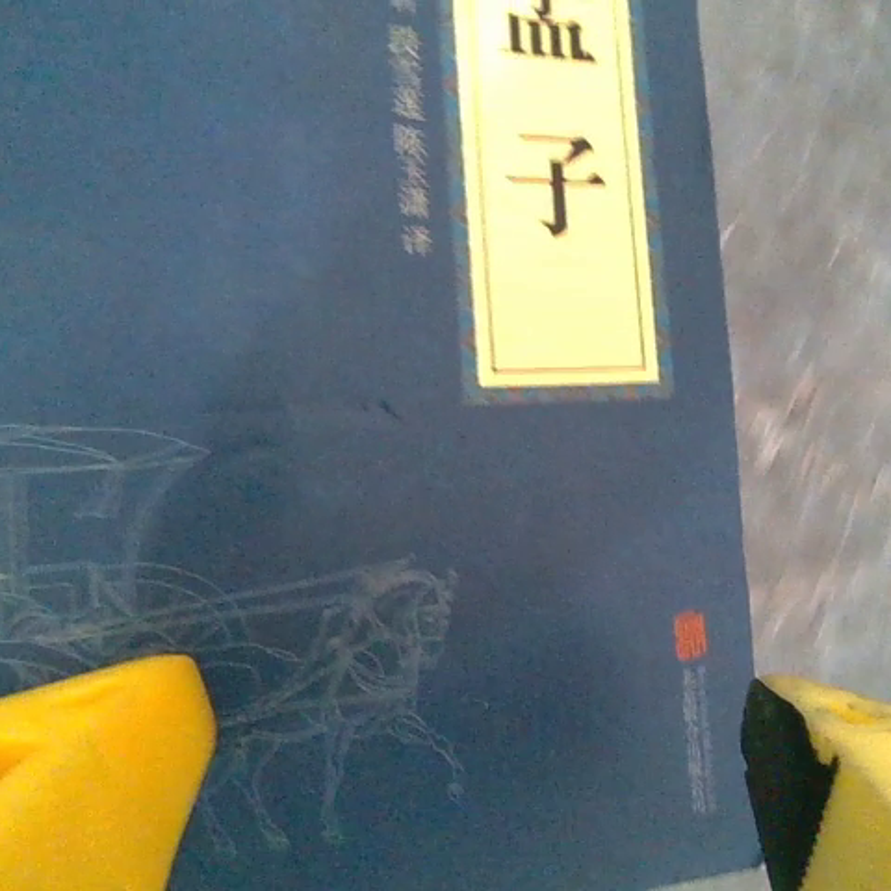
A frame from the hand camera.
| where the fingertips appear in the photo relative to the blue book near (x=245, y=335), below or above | below |
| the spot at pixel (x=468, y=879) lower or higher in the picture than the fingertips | lower |
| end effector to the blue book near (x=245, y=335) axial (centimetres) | 3 |
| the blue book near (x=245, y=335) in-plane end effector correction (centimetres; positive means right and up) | [-3, 4] |
